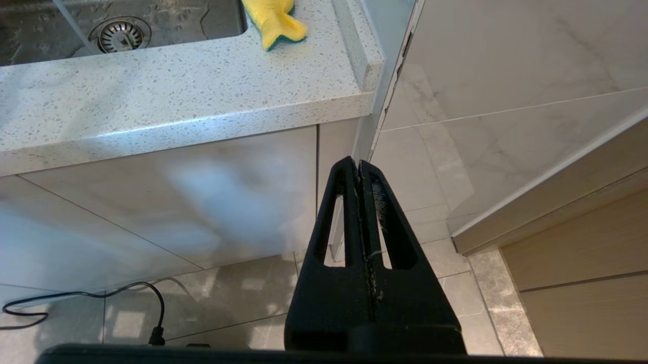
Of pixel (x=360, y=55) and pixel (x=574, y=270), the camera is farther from pixel (x=574, y=270).
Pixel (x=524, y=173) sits 0.633 metres from the camera.
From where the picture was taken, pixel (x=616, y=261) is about 0.733 metres away.
